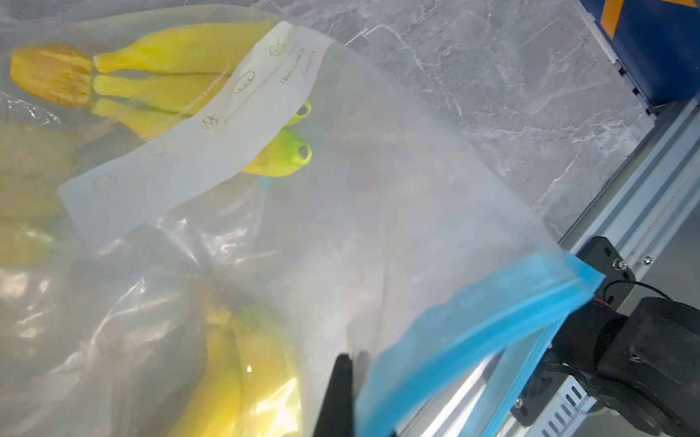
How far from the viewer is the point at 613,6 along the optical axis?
1.290ft

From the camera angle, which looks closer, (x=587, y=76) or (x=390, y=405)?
(x=390, y=405)

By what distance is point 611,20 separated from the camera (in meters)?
0.405

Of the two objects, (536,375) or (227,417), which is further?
(536,375)

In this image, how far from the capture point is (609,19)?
406 mm

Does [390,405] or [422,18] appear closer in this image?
[390,405]

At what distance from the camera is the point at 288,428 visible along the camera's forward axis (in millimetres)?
245

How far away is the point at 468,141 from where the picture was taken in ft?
1.125

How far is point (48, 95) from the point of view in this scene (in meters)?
0.245

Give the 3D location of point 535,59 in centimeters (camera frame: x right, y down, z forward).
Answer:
(20.6, -16.6, 35.4)

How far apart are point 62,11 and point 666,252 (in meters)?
0.660

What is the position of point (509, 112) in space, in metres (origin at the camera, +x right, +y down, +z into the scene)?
(0.172, -0.108, 0.352)

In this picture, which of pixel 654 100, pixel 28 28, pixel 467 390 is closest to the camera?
pixel 28 28

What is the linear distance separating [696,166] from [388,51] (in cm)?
41.2

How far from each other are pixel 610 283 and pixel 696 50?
0.889 ft

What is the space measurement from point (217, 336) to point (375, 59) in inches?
10.40

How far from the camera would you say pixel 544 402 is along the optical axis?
371mm

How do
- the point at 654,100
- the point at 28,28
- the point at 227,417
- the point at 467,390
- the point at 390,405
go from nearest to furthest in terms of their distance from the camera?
the point at 390,405 → the point at 227,417 → the point at 28,28 → the point at 467,390 → the point at 654,100

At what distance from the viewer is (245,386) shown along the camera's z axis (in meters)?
0.243

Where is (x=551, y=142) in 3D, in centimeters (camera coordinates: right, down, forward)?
(22.5, -8.0, 36.5)

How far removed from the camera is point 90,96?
0.254 meters

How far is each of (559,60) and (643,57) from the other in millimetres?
154

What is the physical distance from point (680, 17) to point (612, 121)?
0.126 m
